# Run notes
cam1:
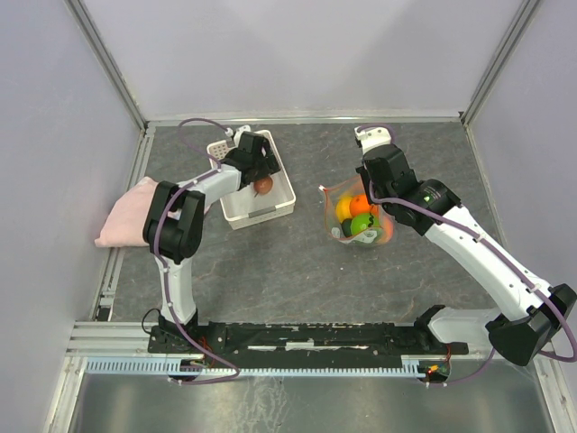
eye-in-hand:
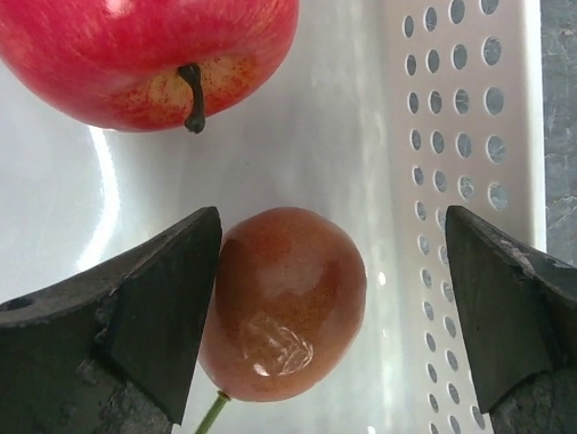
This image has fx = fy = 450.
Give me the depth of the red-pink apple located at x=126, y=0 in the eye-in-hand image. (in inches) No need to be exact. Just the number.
4
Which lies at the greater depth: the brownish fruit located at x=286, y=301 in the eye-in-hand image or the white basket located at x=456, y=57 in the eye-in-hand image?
white basket
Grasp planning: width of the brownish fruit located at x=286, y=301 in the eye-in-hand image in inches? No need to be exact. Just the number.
2
